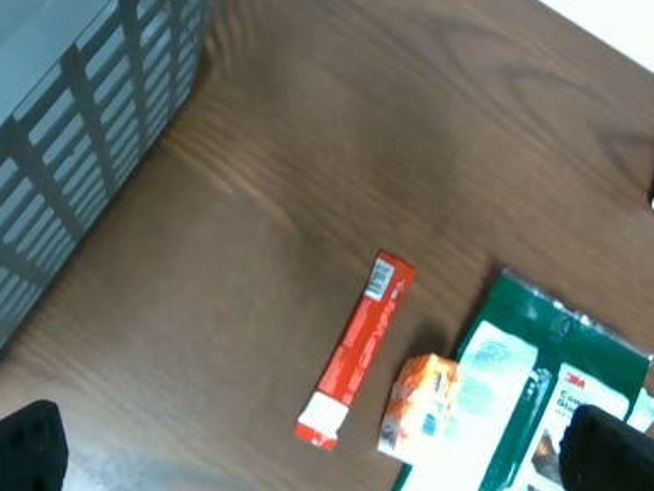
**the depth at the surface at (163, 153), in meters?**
0.442

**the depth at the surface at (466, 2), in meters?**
0.543

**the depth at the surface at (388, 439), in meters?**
0.392

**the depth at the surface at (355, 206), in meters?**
0.465

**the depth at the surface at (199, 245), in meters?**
0.430

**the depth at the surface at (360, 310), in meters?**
0.437

